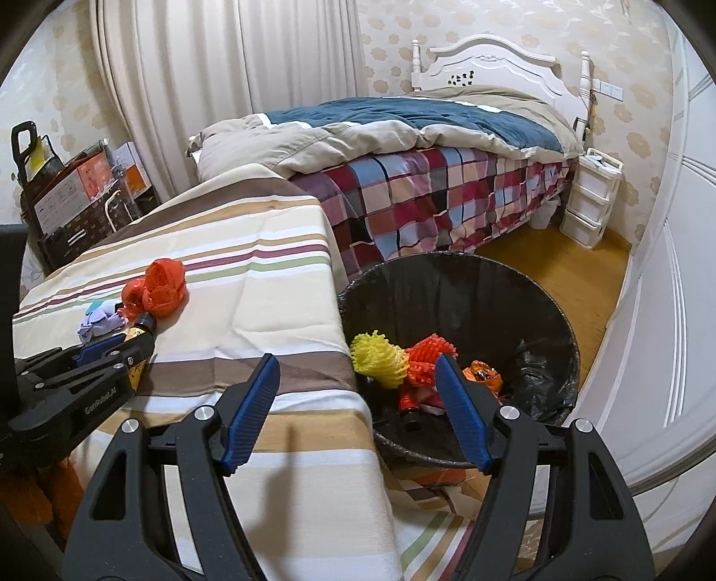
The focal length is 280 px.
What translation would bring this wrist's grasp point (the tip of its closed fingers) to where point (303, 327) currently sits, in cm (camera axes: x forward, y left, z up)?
(5.0, 3.7, 1.1)

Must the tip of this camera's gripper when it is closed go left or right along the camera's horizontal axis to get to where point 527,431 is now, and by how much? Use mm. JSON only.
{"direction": "right", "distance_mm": 48}

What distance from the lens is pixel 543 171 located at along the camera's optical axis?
966 mm

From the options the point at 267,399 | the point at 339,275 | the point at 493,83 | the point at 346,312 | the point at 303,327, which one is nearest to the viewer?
the point at 267,399

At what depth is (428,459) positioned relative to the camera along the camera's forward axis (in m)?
0.16

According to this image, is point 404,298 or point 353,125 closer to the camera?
point 404,298

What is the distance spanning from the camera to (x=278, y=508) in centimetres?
9.6

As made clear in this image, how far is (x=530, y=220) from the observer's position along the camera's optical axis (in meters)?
1.38

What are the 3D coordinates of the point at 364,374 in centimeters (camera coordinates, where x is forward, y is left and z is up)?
(29.2, -0.6, -9.4)

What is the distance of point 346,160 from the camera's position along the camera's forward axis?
48.2cm

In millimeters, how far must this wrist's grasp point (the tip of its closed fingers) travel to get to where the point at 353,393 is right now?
26

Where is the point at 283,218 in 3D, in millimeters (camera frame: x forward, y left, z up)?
(303, 87, 82)

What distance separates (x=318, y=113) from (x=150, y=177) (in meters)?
1.32

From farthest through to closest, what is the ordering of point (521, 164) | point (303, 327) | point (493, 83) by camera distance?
point (493, 83) > point (521, 164) > point (303, 327)

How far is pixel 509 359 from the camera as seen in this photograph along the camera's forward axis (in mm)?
309

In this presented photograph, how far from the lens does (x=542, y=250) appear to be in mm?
1247

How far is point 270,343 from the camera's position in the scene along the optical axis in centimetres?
17.0

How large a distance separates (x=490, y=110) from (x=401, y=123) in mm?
1069

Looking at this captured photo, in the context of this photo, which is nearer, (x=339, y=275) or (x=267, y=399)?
(x=267, y=399)

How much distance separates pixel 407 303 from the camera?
0.35 meters

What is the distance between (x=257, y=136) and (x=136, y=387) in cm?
54.2

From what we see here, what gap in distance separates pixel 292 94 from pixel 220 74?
23.75 inches

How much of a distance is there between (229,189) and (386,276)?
0.25 meters

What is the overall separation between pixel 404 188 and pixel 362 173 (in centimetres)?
11.3

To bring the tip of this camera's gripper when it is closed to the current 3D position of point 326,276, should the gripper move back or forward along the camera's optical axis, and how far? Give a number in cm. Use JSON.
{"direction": "forward", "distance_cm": 9.0}

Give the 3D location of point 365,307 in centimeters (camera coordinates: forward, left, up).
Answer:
(32.5, -0.8, -2.2)

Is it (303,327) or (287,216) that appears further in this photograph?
(287,216)
